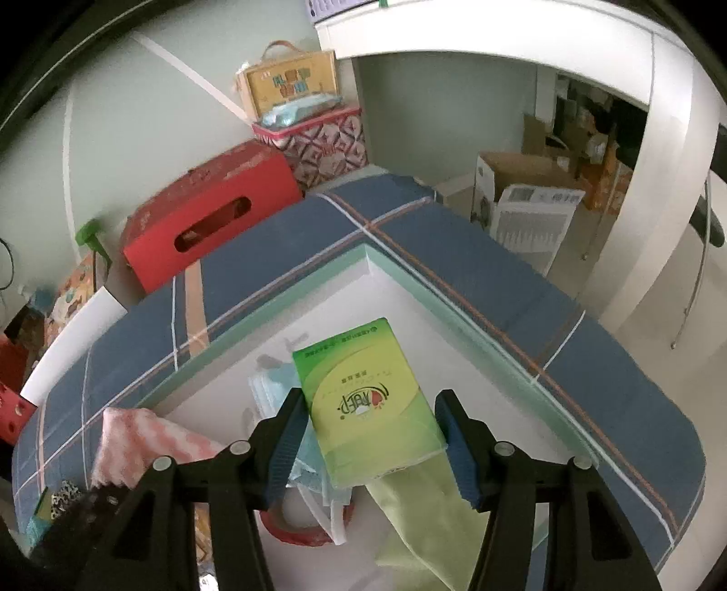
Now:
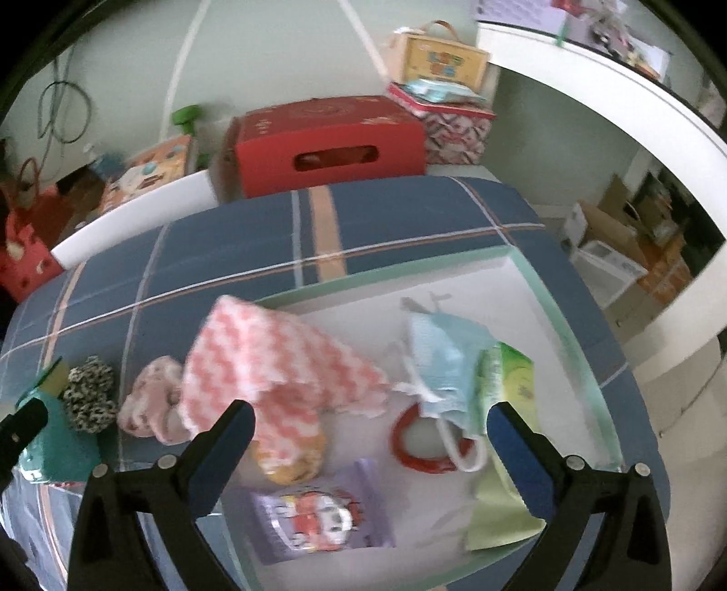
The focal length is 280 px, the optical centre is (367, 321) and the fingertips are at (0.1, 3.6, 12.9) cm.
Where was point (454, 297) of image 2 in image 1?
[311, 335]
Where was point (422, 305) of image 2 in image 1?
[276, 358]
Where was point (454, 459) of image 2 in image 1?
[327, 529]
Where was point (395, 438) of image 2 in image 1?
[270, 516]
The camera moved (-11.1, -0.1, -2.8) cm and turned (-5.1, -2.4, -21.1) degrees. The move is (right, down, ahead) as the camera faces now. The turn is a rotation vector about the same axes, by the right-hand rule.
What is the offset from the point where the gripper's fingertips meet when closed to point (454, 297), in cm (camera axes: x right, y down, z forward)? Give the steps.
Match in image 1: (311, 335)
Lens distortion: small
Without the rotation = (311, 335) rotated by (5.1, 2.4, 21.1) degrees = (326, 292)
Disparity in x = 326 − 454 = -128 px
Pixels from centre = 326 − 367 = -41 px
Depth = (focal length × move right − pixels from centre × move ahead) / disparity = (280 × (-11.1) − (-41) × (-2.8)) / (-128) = (-3108 − 114.8) / (-128) = -3222.8 / (-128) = 25.2 cm
Right of the camera ≈ 8.0 cm
Down from the camera ≈ -2.2 cm
Offset = (right, down, depth) − fingertips = (8.0, -2.2, 25.2) − (0.1, 3.6, 12.9) = (7.9, -5.8, 12.3) cm
If I closed now, would that point be between the fingertips? no
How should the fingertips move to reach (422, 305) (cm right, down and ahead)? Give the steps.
Match in image 1: (276, 358)
Lens distortion: small
Without the rotation = (276, 358) rotated by (5.1, 2.4, 21.1) degrees = (286, 301)
Disparity in x = 286 − 422 = -136 px
Pixels from centre = 286 − 367 = -81 px
Depth = (focal length × move right − pixels from centre × move ahead) / disparity = (280 × (-11.1) − (-81) × (-2.8)) / (-136) = (-3108 − 226.8) / (-136) = -3334.8 / (-136) = 24.5 cm
Right of the camera = (x − centre x) × depth / focal length = (422 − 367) × 24.5 / 280 = 4.8 cm
Down from the camera = (y − centre y) × depth / focal length = (305 − 321) × 24.5 / 280 = -1.4 cm
Offset = (right, down, depth) − fingertips = (4.8, -1.4, 24.5) − (0.1, 3.6, 12.9) = (4.7, -5.0, 11.6) cm
If I closed now, would that point be between the fingertips? no
